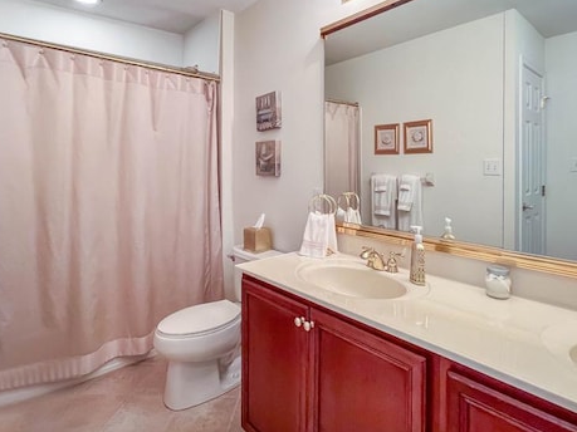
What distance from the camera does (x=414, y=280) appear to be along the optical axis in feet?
4.08

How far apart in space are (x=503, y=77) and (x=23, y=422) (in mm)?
2636

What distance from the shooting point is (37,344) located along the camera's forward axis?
202cm

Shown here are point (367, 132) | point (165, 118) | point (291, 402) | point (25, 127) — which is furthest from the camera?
point (165, 118)

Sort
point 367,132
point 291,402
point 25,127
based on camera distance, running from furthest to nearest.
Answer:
point 25,127 → point 367,132 → point 291,402

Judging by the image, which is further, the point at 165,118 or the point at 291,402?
the point at 165,118

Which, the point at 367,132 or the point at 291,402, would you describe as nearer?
the point at 291,402

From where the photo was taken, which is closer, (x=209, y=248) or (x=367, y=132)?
(x=367, y=132)

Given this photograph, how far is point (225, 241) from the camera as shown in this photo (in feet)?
8.48

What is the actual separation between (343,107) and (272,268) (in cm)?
86

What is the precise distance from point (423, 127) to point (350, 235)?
63cm

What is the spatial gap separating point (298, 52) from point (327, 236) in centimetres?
106

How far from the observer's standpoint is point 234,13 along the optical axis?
2344 millimetres

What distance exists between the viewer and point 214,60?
2454 mm

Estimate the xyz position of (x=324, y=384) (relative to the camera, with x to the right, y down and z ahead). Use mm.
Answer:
(125, 540, 1125)

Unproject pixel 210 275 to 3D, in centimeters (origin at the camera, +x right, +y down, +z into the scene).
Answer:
(-54, 42, 252)

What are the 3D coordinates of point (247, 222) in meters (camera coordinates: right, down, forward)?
(-0.28, 0.04, 2.41)

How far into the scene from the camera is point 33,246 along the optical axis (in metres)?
1.96

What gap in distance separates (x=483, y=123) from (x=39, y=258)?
229 centimetres

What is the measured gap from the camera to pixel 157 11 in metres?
2.39

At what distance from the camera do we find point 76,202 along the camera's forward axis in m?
2.04

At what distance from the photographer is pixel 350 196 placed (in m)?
1.67

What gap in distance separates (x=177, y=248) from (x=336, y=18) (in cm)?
173
